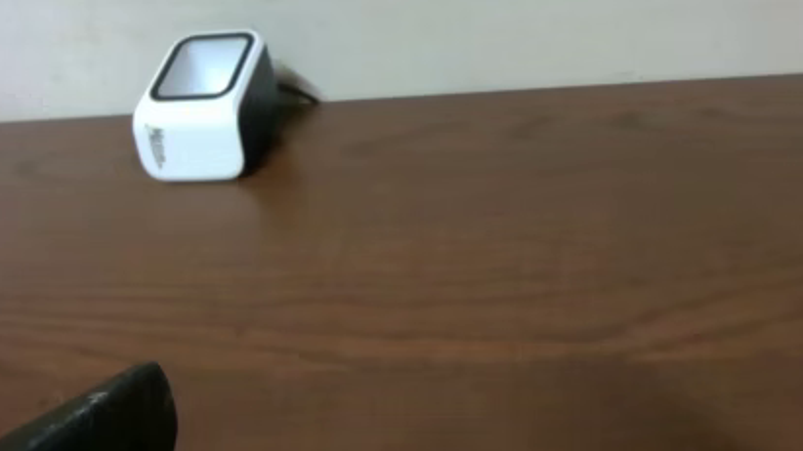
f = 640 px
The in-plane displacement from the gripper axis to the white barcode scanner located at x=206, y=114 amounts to 20.6 centimeters left and 7.7 centimeters down.
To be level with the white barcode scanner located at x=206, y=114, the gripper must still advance 37.3 centimeters.
